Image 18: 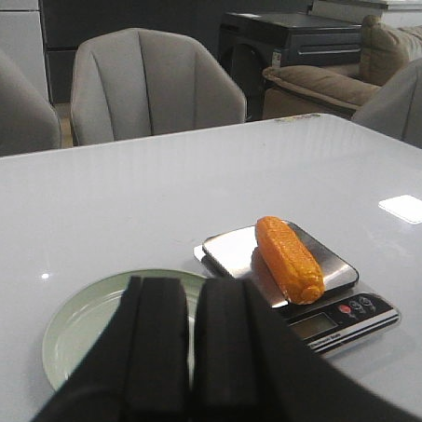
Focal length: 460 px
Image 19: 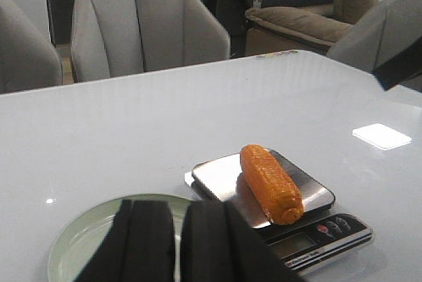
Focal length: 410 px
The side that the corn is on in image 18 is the right.
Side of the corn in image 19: right.
